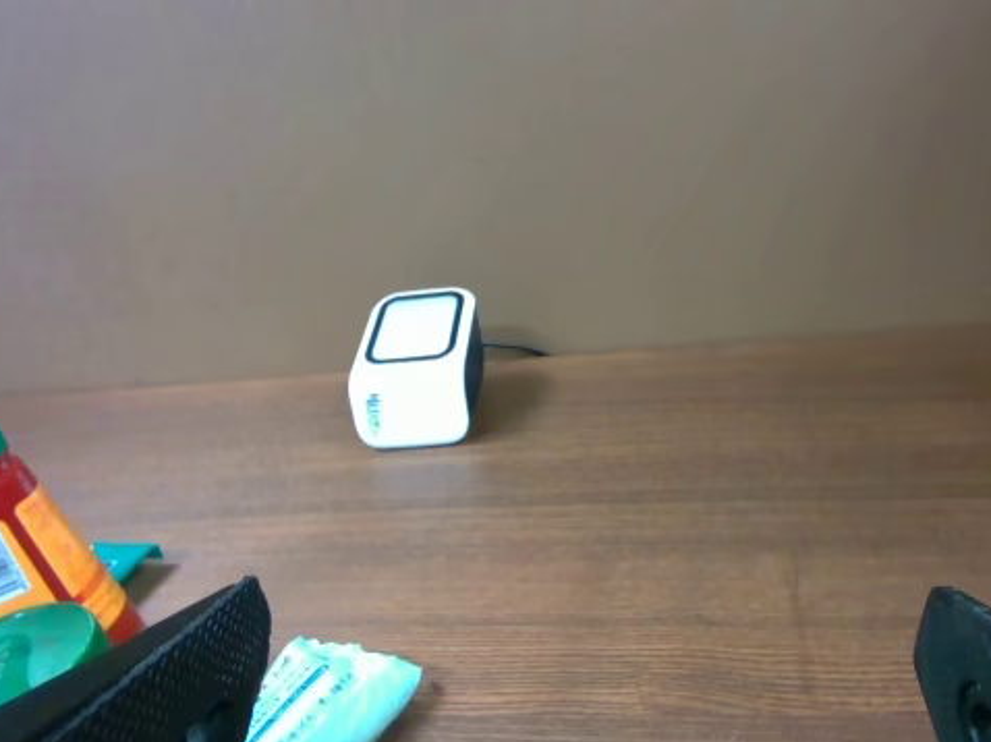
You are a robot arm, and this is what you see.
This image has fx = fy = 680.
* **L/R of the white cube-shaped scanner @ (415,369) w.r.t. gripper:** Left.
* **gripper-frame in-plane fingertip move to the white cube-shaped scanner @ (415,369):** Left 13.4 cm, down 13.5 cm.
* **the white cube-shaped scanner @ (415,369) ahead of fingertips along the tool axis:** 38.2 cm.
